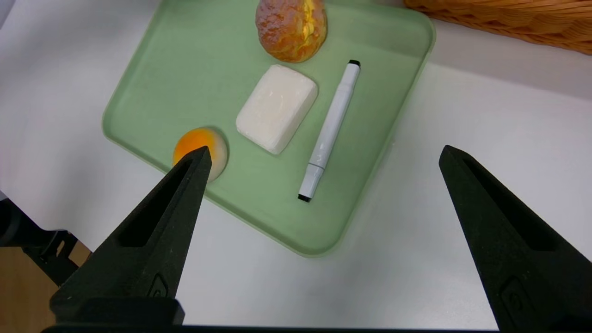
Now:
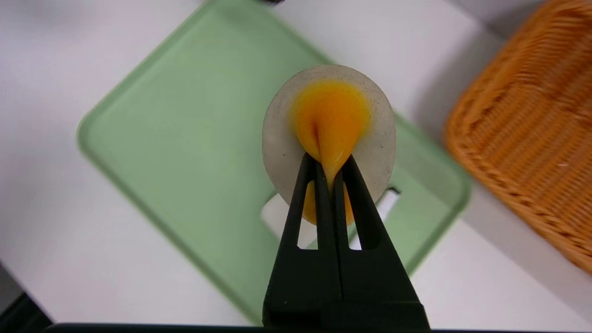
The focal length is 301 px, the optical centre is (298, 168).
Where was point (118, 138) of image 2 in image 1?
[129, 120]
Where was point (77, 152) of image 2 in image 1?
[107, 141]
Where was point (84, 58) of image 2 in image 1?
[100, 75]
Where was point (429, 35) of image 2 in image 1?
out of view
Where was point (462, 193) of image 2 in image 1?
[428, 38]
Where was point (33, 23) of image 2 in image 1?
[68, 67]
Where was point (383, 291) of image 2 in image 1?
on the gripper
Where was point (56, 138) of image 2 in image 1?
[92, 137]
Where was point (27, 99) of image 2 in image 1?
[72, 119]
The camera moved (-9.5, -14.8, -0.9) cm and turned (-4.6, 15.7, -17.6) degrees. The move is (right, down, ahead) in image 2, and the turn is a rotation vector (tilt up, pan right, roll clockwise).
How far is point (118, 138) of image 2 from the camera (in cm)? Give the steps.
Match in image 1: (129, 120)
Lens distortion: small
Corrected for the turn = (129, 120) rotated by (4.6, -15.7, 17.6) degrees = (27, 5)
Parallax in y = 5 - 138 = -133 px
Pixels from centre = 5 - 168 = -163 px
Depth = (focal length · move down - pixels from centre · move ahead) / parallax = (301 · (-14.8) - (-163) · (-0.9)) / (-133) = (-4454.8 - 146.7) / (-133) = -4601.5 / (-133) = 34.6 cm
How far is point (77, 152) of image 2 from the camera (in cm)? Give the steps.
Match in image 1: (107, 141)
Lens distortion: small
Corrected for the turn = (107, 141) rotated by (4.6, -15.7, 17.6) degrees = (-14, 19)
Parallax in y = 19 - 152 = -133 px
Pixels from centre = 19 - 168 = -149 px
Depth = (focal length · move down - pixels from centre · move ahead) / parallax = (301 · (-14.8) - (-149) · (-0.9)) / (-133) = (-4454.8 - 134.1) / (-133) = -4588.9 / (-133) = 34.5 cm
